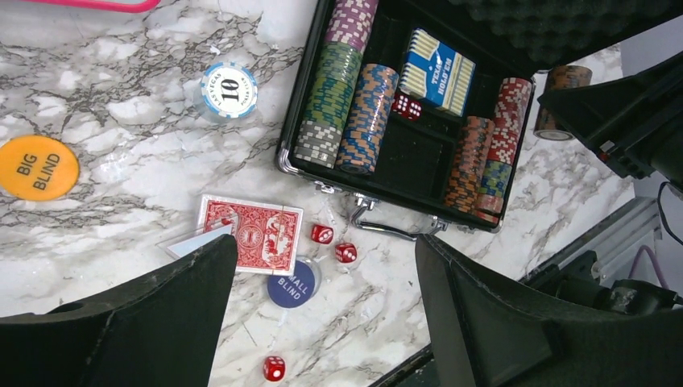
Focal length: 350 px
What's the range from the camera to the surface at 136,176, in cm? 28.8cm.
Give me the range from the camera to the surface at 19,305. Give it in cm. 26.2cm.
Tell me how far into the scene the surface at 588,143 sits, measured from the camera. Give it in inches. 11.8in.
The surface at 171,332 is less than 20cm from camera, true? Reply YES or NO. YES.
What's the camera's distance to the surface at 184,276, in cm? 9.7cm.
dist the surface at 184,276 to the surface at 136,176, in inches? 9.2in.
